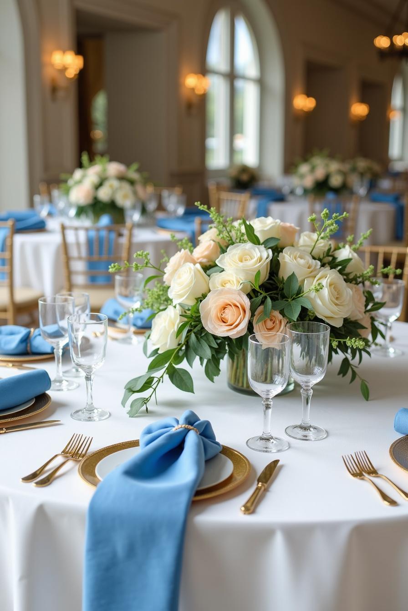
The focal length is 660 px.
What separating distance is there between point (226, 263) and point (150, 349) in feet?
1.48

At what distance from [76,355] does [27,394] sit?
0.56 feet

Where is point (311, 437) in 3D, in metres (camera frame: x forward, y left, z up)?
(1.29, -0.21, -0.26)

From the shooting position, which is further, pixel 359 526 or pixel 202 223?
pixel 202 223

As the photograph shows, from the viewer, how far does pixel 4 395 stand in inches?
54.2

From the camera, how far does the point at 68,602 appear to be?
3.49ft

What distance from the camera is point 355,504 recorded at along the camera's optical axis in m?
1.03

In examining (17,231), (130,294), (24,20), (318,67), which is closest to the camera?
(130,294)

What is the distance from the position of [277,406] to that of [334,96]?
43.1 feet

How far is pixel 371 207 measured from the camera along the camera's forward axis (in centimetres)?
662

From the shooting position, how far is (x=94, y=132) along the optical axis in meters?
11.4

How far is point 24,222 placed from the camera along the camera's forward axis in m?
4.22

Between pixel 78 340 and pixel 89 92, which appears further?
pixel 89 92

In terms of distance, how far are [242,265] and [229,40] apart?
9.70 meters

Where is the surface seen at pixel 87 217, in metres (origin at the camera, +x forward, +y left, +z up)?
(4.39, 0.78, 0.59)

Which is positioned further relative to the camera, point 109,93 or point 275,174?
point 275,174

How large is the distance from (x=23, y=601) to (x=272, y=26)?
10.7 metres

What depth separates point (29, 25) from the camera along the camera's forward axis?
6.48m

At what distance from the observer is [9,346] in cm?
178

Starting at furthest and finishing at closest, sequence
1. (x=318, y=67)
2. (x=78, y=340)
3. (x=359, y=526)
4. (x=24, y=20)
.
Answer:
1. (x=318, y=67)
2. (x=24, y=20)
3. (x=78, y=340)
4. (x=359, y=526)

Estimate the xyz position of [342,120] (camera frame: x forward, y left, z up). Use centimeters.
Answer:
(1352, -283, 380)

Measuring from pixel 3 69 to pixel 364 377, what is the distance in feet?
19.8

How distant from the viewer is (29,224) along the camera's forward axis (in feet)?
13.8
